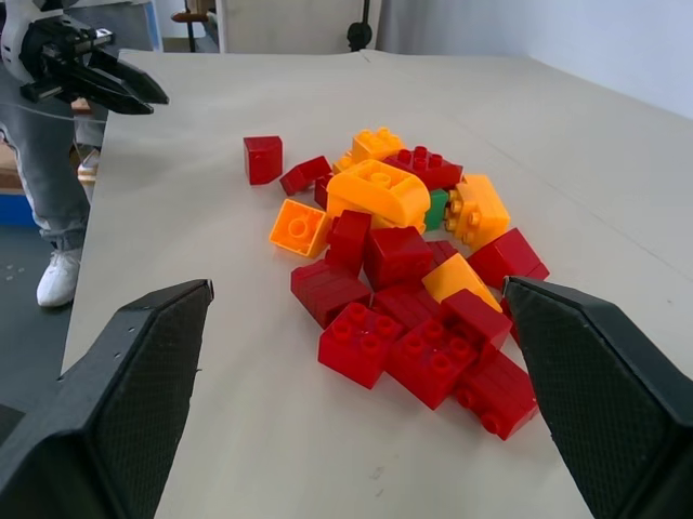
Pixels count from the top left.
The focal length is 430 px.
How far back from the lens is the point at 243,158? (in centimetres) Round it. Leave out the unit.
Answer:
39
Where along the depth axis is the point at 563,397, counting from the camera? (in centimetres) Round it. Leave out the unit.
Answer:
8
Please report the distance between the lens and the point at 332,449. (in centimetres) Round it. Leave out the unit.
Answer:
18
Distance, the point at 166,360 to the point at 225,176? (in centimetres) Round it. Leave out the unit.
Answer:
30
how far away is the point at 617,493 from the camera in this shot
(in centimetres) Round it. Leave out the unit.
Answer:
7
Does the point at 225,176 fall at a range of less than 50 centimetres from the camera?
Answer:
yes
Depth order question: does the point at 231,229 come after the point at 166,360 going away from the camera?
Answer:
yes
